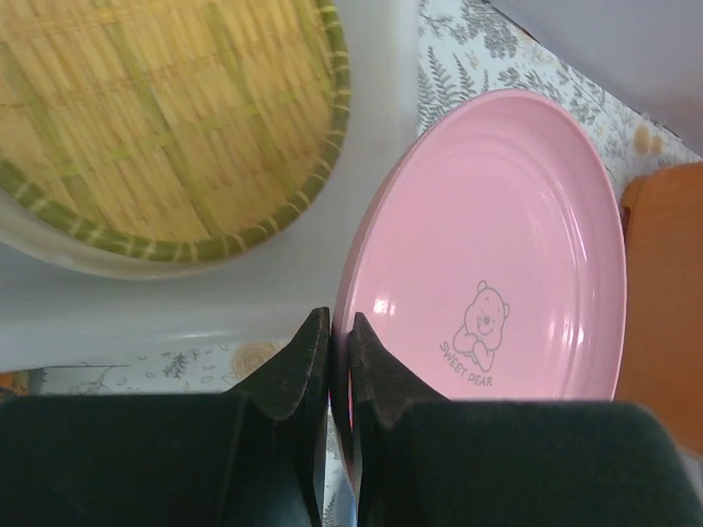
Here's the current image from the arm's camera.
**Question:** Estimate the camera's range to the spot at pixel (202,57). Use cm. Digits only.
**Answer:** 20.2

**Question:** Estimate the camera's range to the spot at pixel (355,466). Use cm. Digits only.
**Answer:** 11.1

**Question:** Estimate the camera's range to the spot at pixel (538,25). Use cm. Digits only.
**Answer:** 44.0

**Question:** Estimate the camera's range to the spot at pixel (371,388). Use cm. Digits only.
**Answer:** 8.1

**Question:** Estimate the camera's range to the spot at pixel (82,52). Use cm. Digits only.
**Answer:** 17.7

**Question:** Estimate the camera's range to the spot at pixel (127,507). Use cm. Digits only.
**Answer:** 2.9

